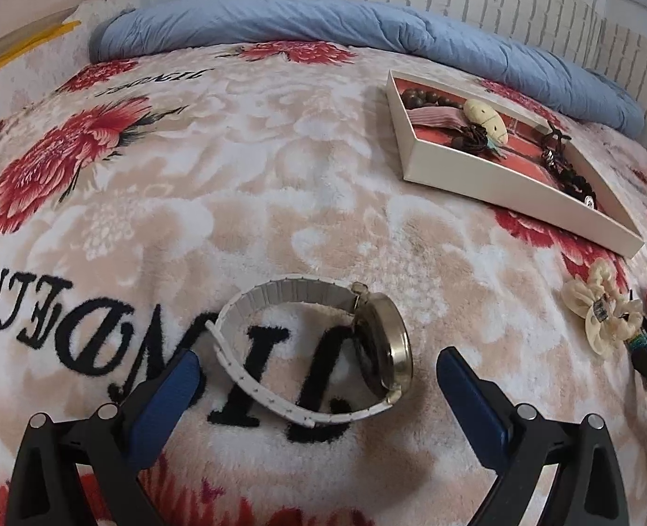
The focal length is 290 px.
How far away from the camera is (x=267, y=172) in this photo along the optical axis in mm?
193

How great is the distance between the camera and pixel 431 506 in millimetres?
79

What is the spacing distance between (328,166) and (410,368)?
155mm

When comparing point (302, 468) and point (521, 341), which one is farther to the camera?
point (521, 341)

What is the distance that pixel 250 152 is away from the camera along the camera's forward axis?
20.9 cm

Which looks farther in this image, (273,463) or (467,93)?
(467,93)

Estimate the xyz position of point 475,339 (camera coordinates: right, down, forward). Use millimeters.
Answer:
(78, 39, 131)

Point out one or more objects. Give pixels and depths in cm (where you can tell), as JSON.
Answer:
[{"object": "white-strap watch", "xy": [316, 346], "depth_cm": 12.4}, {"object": "cream scrunchie", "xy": [598, 309]}]

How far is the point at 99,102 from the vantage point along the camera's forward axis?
0.316 m

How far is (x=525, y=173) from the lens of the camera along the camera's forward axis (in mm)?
251

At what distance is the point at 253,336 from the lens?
12.3 cm

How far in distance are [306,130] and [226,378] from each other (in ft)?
0.684

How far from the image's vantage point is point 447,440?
0.323 feet

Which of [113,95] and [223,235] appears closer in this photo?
[223,235]

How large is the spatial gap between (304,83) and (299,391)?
358 mm

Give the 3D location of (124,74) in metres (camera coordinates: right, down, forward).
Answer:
(-0.459, -0.445, 0.448)

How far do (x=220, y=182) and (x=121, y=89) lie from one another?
417 millimetres

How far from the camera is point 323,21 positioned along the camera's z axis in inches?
21.36
